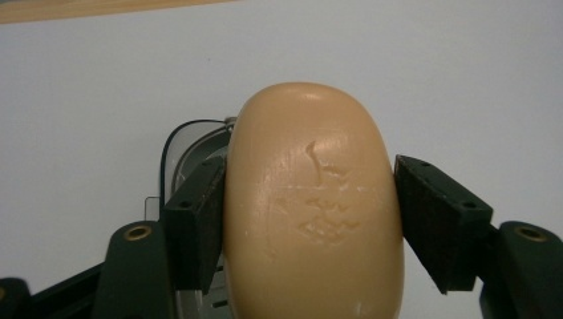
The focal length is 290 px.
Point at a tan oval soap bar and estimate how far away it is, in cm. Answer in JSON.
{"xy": [314, 235], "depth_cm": 7.7}
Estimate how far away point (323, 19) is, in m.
0.320
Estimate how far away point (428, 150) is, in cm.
23.6
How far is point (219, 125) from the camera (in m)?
0.171
